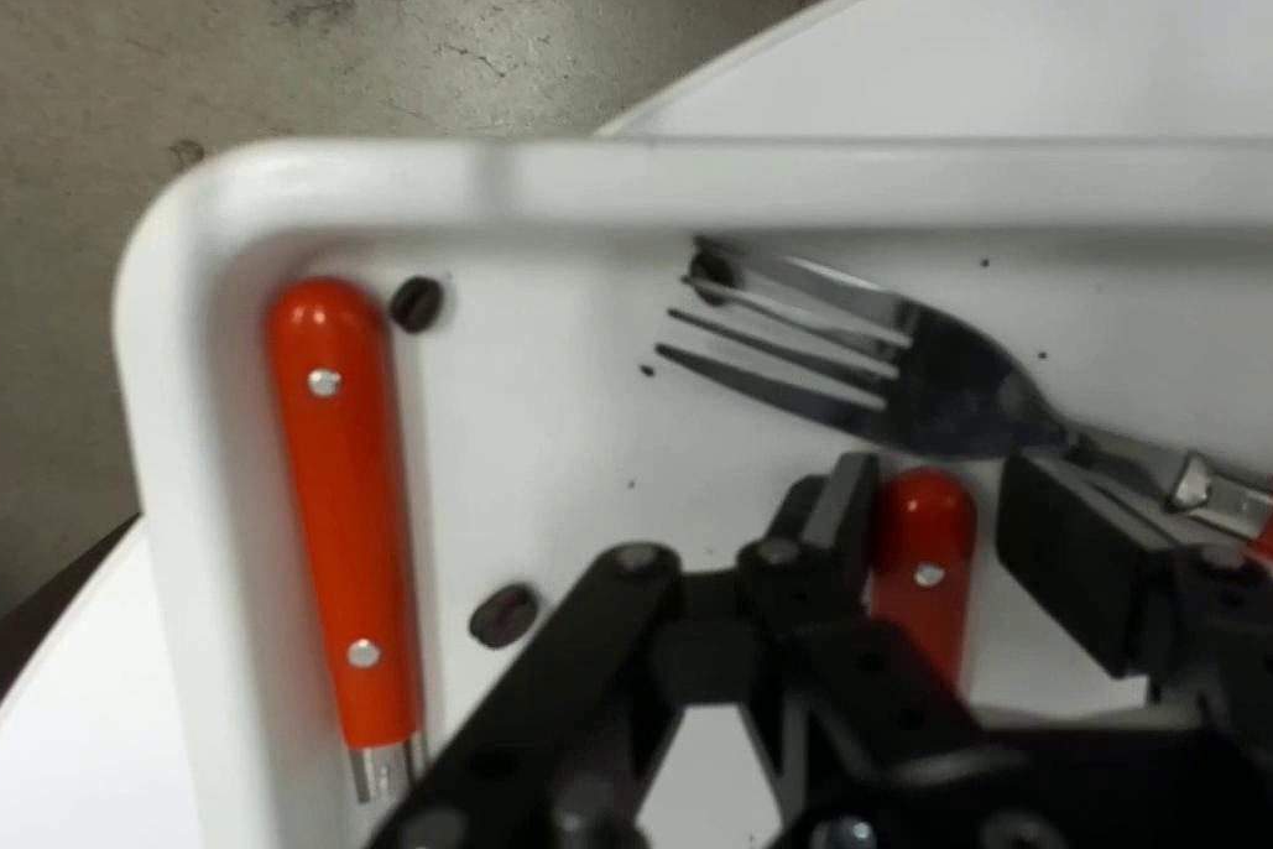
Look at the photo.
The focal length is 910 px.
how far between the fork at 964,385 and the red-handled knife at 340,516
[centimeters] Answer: 10.6 centimeters
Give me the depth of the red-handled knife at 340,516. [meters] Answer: 0.150 meters
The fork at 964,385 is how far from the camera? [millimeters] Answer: 153 millimeters
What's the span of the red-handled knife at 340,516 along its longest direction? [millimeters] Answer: 85 millimeters
